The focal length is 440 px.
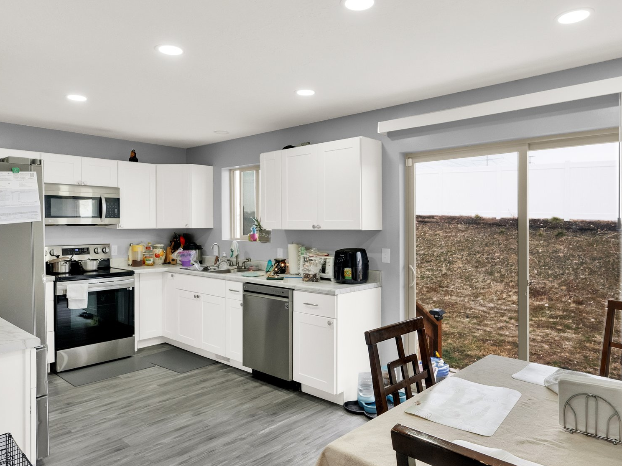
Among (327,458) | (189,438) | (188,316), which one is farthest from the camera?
(188,316)

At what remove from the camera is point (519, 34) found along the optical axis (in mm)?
2360

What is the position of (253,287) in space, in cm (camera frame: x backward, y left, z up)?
(-405, 53, -51)

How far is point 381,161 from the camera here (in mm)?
3866

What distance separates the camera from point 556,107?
2934mm

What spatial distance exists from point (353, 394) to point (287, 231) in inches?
71.8

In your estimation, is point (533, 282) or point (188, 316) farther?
point (188, 316)

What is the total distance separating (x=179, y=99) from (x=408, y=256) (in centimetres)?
232

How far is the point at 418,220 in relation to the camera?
3.77 metres

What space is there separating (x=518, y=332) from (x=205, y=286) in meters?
2.93

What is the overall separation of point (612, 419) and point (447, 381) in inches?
23.8

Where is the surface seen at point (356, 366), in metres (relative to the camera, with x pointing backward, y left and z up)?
(-3.64, -0.37, -1.11)

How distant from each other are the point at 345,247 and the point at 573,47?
231 cm

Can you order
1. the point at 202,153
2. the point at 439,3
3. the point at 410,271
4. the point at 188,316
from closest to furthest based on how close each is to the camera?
1. the point at 439,3
2. the point at 410,271
3. the point at 188,316
4. the point at 202,153

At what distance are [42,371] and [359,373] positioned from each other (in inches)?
90.7

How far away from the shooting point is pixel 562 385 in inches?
57.3

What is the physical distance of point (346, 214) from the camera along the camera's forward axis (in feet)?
12.3

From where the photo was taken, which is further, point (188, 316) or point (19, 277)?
point (188, 316)

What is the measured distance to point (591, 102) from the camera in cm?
280

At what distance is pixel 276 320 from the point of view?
152 inches

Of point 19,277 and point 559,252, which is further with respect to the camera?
point 559,252

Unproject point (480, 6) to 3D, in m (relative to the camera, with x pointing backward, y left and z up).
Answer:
(-2.05, -0.79, 1.05)

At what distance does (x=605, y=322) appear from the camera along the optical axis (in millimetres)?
2377
